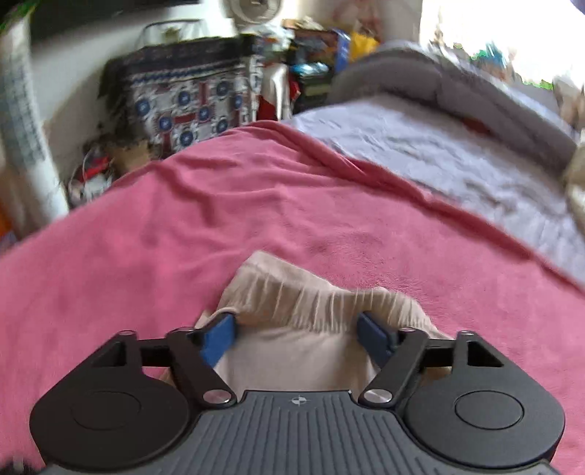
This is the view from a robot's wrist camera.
> Is it more than 10 centimeters from the camera to the pink blanket at 183,219?
Yes
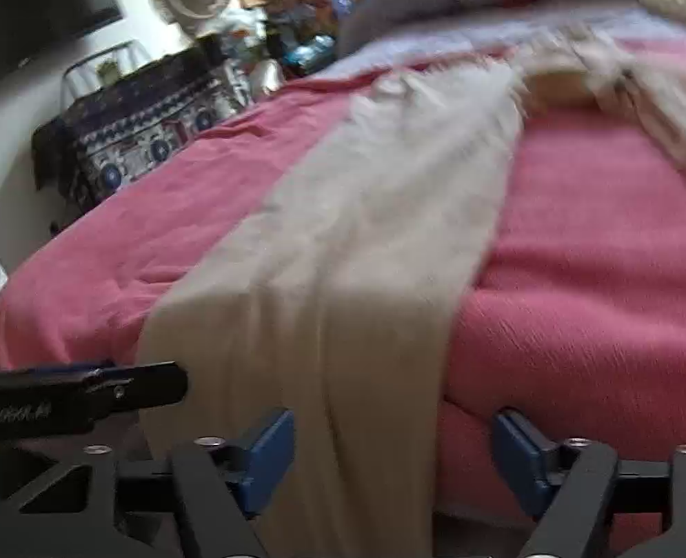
> Is it more than 400 centimeters from the camera to the surface at 129,20?
No
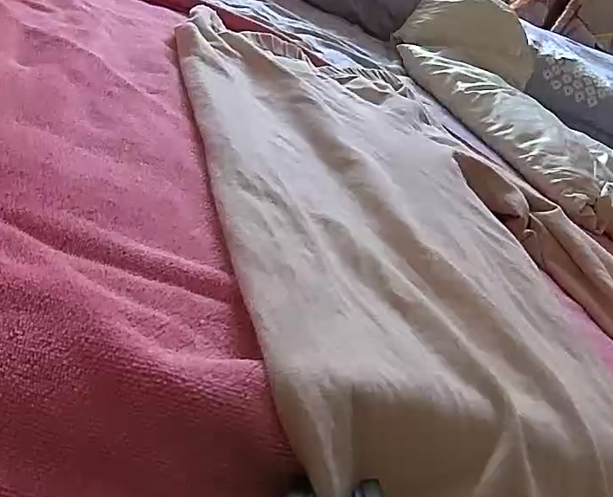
> Is it more than 26 centimeters from the camera to the surface at 413,384?
No
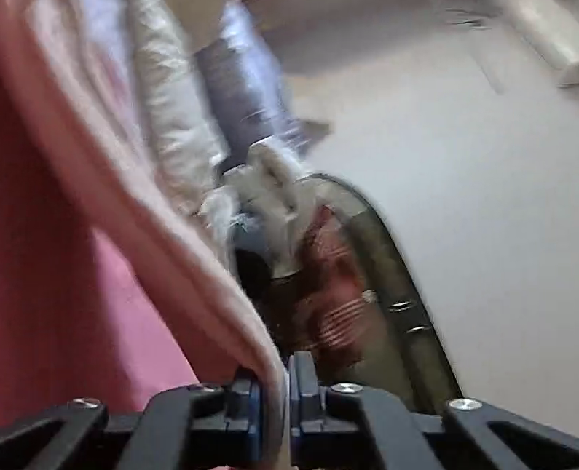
> Is it more than 100 centimeters from the camera to the surface at 422,178?
Yes
